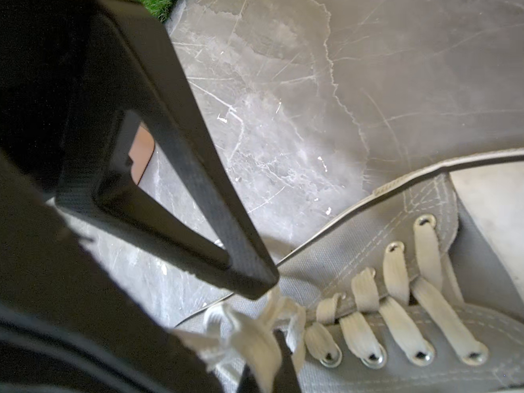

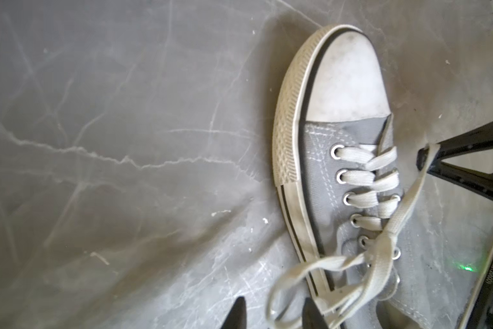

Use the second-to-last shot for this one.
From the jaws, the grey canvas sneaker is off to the right as seen in the photo.
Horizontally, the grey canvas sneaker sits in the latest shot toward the right.
